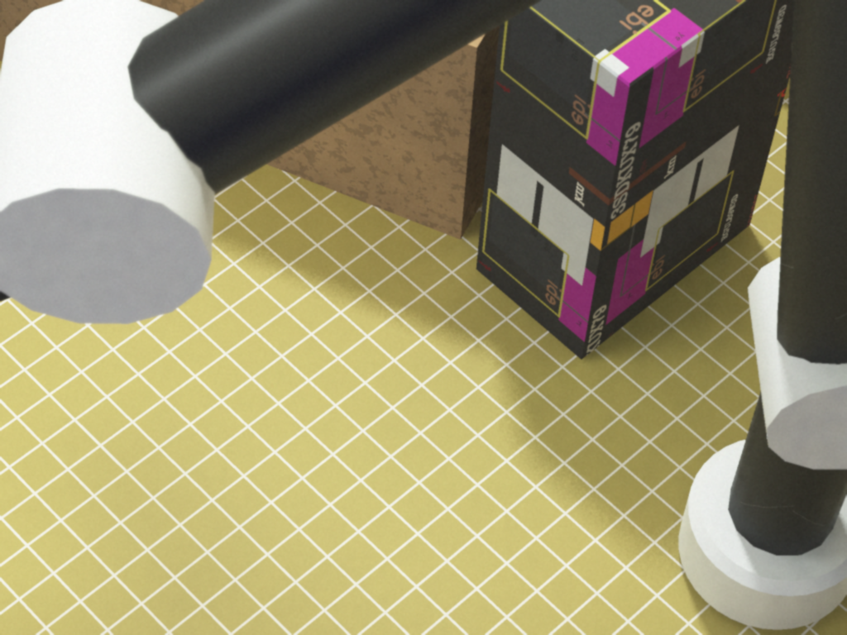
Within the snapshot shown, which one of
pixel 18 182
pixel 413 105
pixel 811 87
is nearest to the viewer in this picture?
pixel 18 182

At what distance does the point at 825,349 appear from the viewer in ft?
2.178

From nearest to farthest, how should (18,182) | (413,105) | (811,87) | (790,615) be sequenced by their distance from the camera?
(18,182) → (811,87) → (790,615) → (413,105)

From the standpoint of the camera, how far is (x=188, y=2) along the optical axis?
851 millimetres

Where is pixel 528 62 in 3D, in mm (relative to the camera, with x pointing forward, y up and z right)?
(762, 92, 38)

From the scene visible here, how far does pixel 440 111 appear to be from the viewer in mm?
834

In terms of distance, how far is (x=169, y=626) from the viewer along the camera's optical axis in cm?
78.5

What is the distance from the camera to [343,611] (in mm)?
791

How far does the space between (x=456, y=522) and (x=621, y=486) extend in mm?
68

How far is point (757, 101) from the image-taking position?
81.7 centimetres

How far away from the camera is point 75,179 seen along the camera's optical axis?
45.4 cm

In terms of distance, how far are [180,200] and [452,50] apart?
2.84 inches

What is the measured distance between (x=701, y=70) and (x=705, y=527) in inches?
6.61

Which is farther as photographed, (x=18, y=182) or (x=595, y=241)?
(x=595, y=241)

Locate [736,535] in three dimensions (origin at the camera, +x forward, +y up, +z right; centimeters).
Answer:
(77.6, -8.0, 11.5)

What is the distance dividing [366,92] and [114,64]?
0.057 metres

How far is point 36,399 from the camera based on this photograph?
84.0 centimetres

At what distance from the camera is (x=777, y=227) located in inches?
35.59

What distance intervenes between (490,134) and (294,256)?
118 millimetres

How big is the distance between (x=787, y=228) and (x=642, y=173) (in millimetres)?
151

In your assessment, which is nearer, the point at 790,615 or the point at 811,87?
the point at 811,87

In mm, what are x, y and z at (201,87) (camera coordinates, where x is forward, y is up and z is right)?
(468, 51, -49)
